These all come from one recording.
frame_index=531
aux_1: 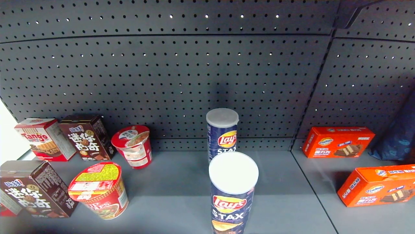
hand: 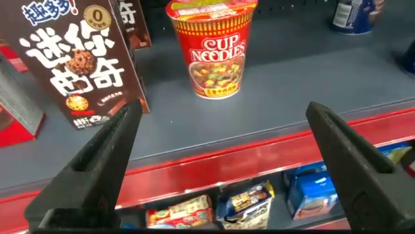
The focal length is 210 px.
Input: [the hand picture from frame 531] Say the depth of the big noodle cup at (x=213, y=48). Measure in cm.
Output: 18.8
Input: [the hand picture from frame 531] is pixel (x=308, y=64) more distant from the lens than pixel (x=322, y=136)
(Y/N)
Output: Y
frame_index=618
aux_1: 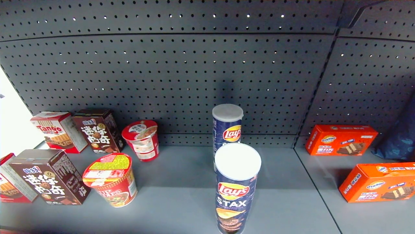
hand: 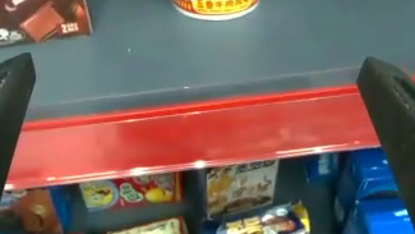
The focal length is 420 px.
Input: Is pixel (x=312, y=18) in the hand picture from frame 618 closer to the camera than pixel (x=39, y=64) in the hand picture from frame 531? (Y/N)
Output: N
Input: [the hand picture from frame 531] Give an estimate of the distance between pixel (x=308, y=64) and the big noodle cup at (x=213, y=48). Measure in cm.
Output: 15.6
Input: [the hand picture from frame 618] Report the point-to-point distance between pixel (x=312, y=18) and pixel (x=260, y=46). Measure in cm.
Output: 4.5
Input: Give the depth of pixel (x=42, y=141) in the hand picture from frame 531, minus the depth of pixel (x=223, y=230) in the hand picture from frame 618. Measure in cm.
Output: -20.2
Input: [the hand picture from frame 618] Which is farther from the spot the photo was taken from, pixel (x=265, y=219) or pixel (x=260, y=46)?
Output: pixel (x=265, y=219)
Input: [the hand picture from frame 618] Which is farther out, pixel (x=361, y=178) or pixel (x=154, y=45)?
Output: pixel (x=361, y=178)
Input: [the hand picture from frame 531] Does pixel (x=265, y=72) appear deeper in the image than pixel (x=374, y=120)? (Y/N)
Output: Y
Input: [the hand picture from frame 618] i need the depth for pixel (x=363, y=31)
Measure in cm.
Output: 25.4
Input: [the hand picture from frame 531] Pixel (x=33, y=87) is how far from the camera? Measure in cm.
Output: 28.4
